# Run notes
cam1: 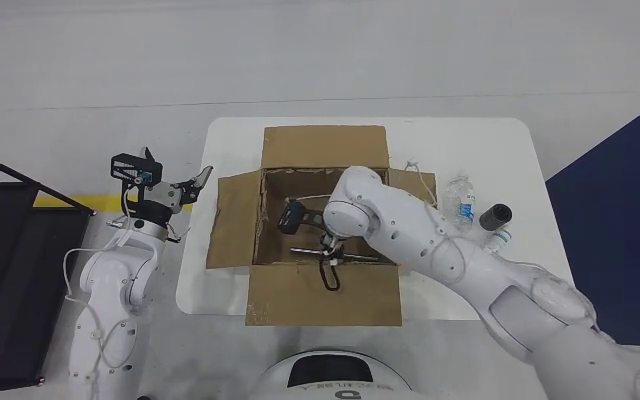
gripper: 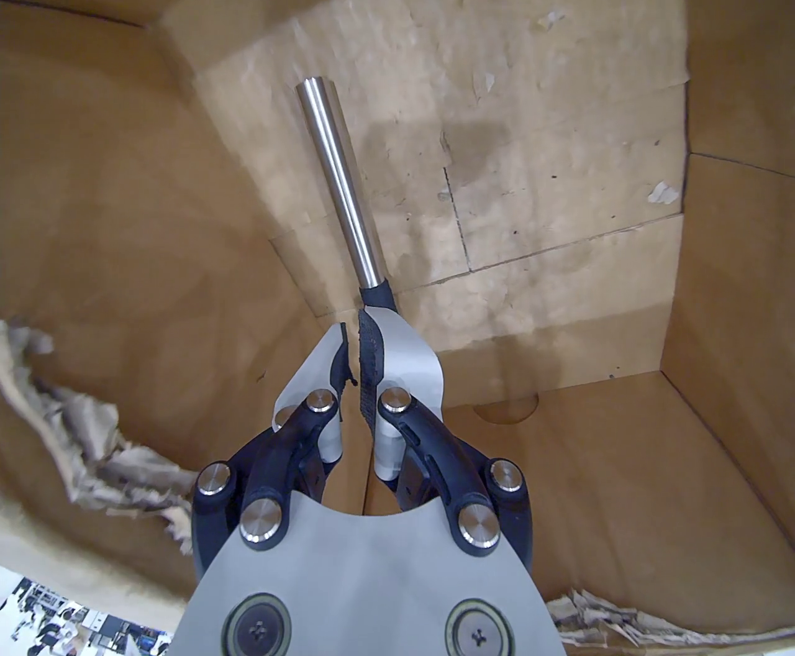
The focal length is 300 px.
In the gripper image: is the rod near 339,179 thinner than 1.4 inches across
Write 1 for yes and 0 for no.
1
